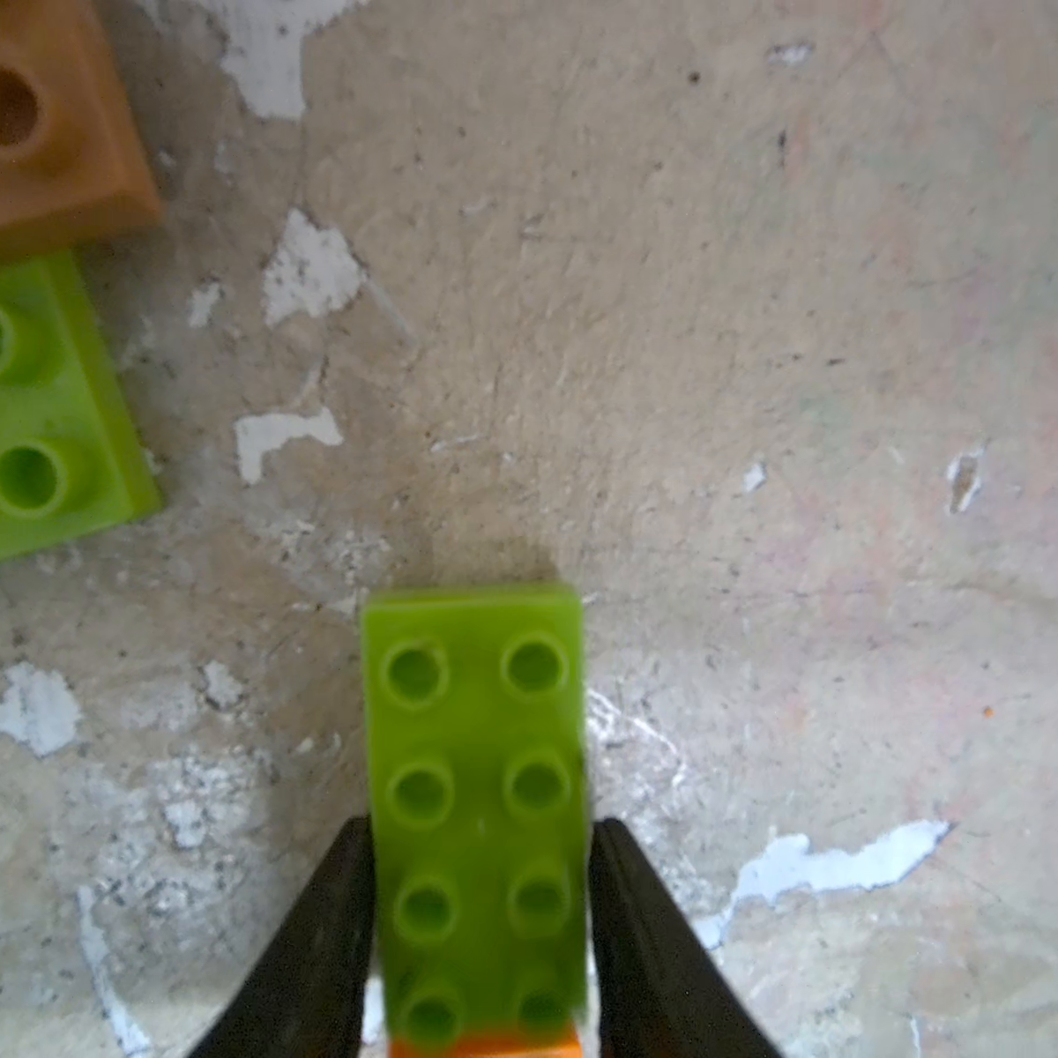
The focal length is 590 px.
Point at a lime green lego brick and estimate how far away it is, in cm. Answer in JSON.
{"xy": [472, 655], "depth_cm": 8.2}
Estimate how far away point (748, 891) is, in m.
0.11
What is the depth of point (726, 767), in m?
0.10
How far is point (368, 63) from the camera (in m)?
0.08
